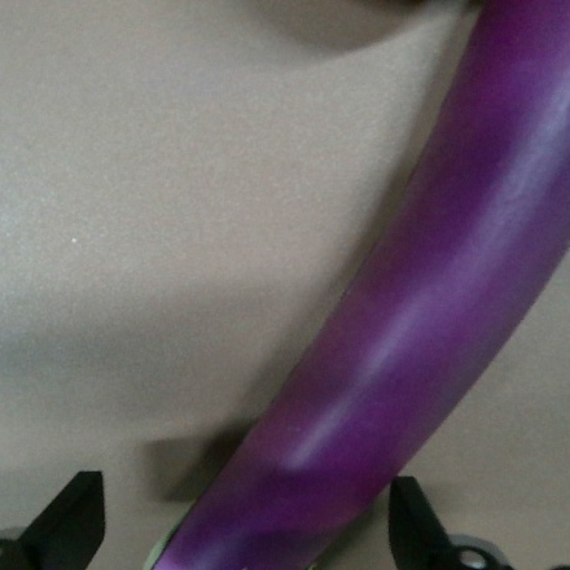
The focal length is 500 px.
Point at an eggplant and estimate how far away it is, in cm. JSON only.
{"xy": [521, 149], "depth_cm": 10.1}
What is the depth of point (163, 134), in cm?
13.9
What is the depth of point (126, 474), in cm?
16.0
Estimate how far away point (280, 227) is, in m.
0.142
